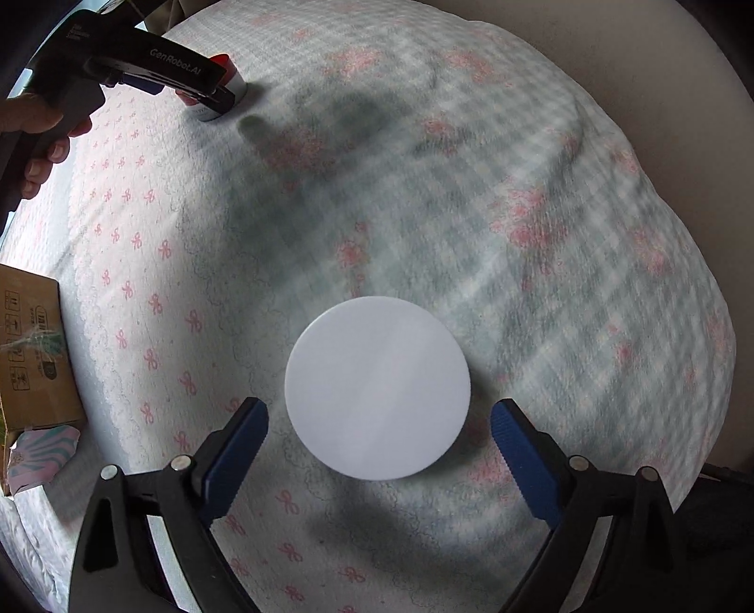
Hey, how wide's the white round lid? In meters, please. Answer in JSON.
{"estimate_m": 0.068}

